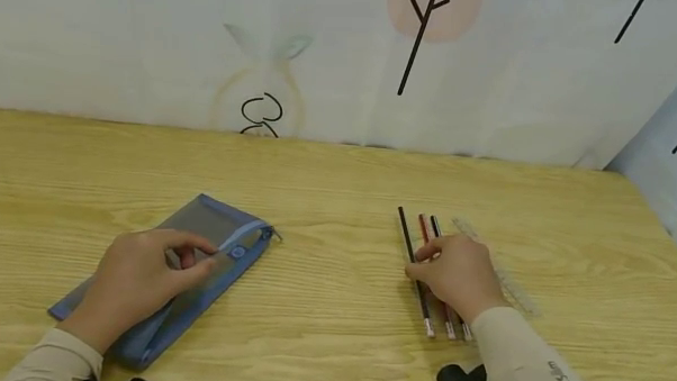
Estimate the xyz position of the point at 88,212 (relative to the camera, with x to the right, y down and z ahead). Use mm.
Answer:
(-295, 28, 616)

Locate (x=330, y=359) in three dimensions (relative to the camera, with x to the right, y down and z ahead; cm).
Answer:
(-0.8, 18.2, 53.3)

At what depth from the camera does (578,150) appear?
2.674 ft

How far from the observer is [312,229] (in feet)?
2.165

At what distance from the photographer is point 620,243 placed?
736 mm

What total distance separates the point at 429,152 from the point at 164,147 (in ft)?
1.296

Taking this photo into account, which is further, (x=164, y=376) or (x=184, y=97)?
(x=184, y=97)

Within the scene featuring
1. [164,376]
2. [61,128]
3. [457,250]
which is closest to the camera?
[164,376]

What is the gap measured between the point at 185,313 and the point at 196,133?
33.4cm

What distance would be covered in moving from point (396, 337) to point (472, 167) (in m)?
0.352

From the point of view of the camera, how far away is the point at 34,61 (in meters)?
0.666

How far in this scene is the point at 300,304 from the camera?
578mm

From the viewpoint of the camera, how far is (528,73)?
0.706 metres

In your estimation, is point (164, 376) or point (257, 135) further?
point (257, 135)

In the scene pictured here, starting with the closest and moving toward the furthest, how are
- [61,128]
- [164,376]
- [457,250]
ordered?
[164,376]
[457,250]
[61,128]

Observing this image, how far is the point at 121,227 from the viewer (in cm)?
61.2

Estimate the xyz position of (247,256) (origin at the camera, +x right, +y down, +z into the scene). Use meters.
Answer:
(-0.104, 0.084, 0.608)

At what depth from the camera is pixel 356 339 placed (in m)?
0.554

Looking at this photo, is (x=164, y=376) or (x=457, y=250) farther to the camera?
(x=457, y=250)

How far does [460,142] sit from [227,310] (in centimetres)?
44.4

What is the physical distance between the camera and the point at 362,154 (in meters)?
0.787

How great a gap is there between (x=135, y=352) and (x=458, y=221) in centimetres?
42.6

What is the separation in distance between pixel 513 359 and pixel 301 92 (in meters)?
0.461
